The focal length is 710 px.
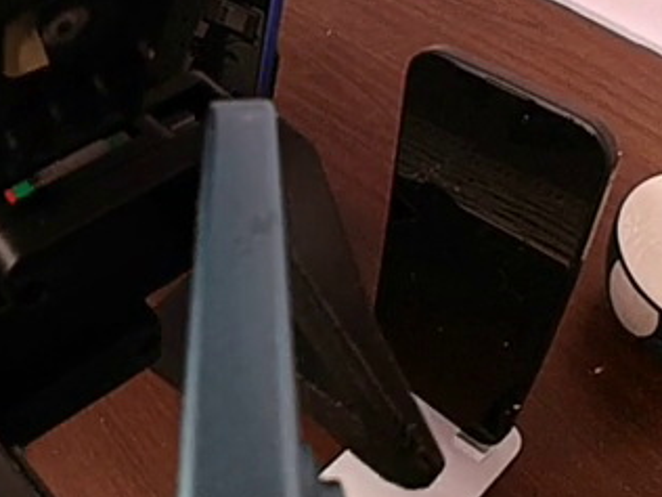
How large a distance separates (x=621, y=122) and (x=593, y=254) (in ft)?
0.440

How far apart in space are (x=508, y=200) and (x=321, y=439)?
194 millimetres

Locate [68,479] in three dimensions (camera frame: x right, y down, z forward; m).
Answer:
(-0.137, 0.125, 0.348)

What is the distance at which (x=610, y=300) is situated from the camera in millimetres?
367

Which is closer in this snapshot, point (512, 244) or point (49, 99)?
point (49, 99)

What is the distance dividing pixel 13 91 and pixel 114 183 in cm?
4.8

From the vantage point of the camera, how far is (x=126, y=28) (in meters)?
0.091

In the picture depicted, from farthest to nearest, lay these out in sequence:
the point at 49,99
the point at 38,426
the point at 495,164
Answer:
the point at 495,164 → the point at 38,426 → the point at 49,99

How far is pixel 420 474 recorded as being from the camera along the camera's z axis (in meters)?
0.140

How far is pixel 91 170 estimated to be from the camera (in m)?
0.134

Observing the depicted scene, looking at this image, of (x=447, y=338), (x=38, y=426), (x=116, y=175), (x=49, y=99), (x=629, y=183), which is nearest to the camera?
(x=49, y=99)

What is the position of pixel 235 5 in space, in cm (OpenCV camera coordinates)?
(-3.8, -10.0, 28.0)

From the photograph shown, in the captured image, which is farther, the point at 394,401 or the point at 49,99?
the point at 394,401

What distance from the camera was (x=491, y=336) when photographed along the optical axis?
0.245 meters

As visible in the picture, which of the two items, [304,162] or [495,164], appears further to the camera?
[495,164]

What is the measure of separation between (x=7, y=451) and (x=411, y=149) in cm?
16.5

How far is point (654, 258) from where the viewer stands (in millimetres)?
388

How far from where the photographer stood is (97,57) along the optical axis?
0.092 metres

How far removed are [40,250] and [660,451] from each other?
1.093ft

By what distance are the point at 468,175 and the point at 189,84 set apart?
10.1 cm

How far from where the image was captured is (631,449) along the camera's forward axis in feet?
1.125

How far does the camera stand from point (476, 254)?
0.234m

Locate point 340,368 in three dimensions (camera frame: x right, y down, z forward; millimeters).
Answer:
(2, 23, 139)
